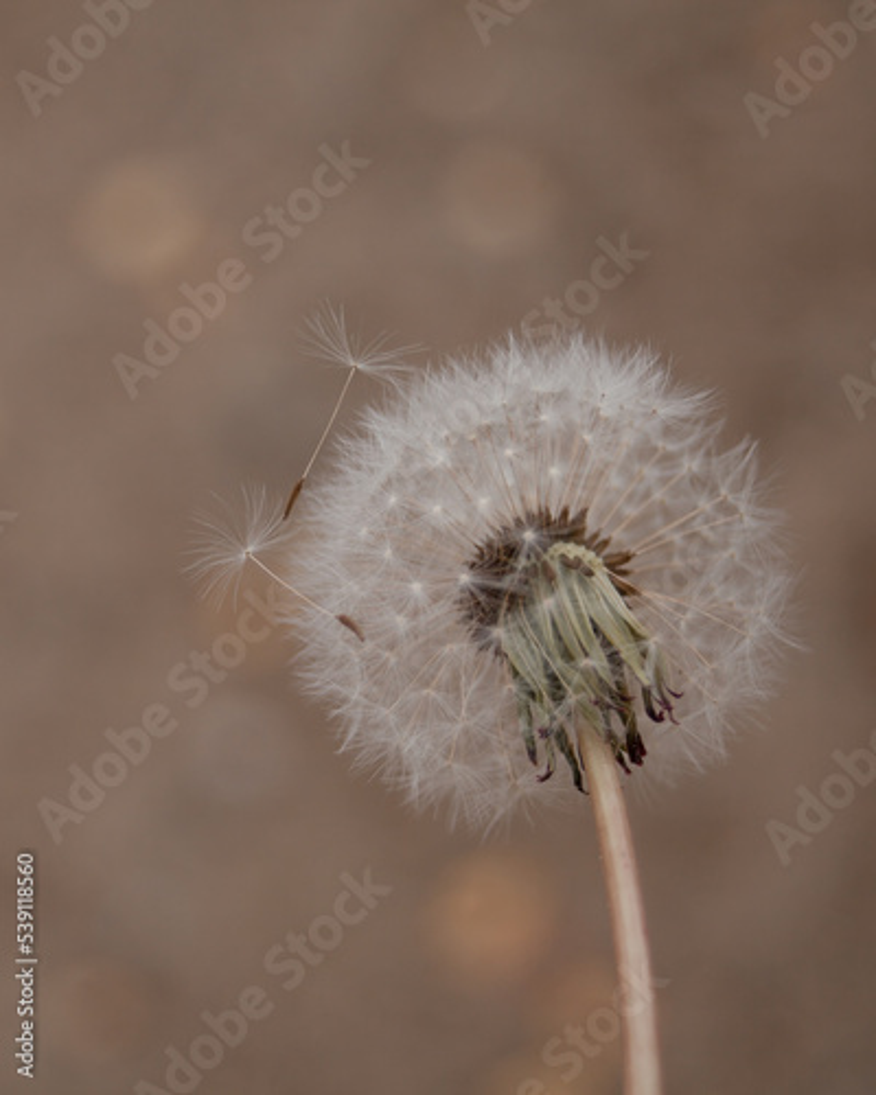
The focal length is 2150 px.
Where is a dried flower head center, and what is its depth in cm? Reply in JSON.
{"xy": [566, 636], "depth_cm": 17.4}
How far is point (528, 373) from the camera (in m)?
0.201
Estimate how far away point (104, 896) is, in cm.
26.1
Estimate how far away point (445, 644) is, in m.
0.191
